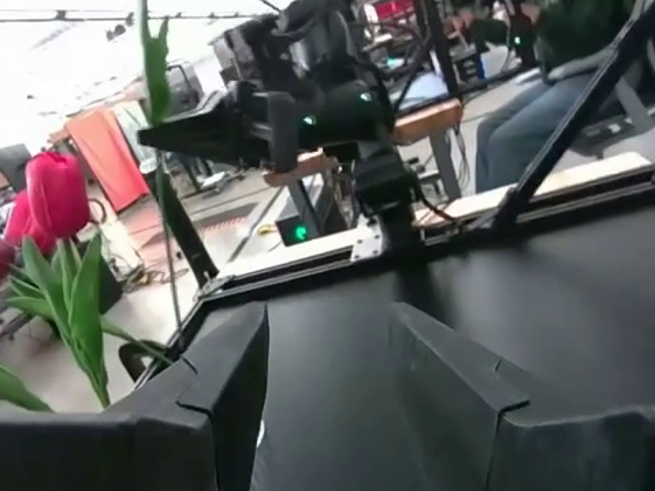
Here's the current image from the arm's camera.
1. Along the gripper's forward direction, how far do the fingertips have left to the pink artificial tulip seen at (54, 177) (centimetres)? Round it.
13 centimetres
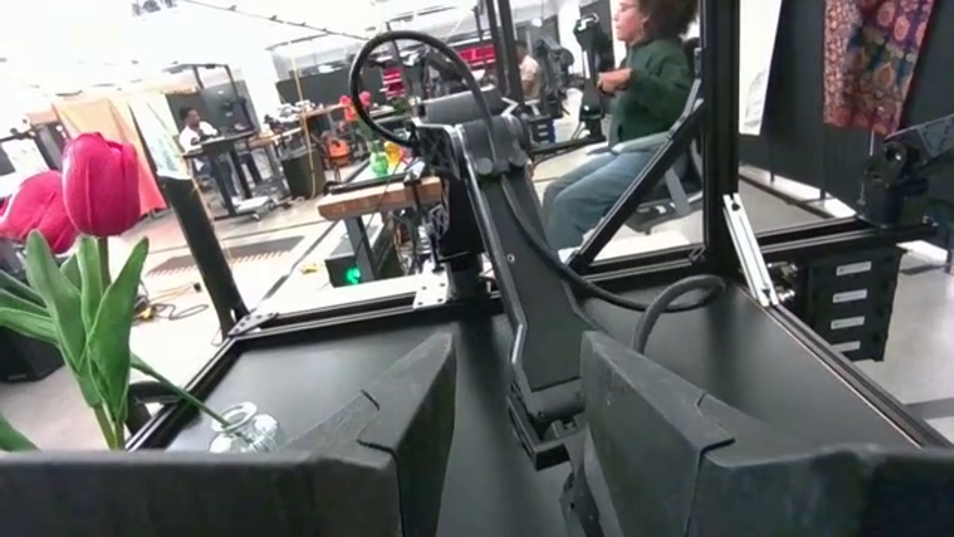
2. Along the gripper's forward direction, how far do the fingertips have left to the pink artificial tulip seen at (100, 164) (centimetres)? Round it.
12 centimetres
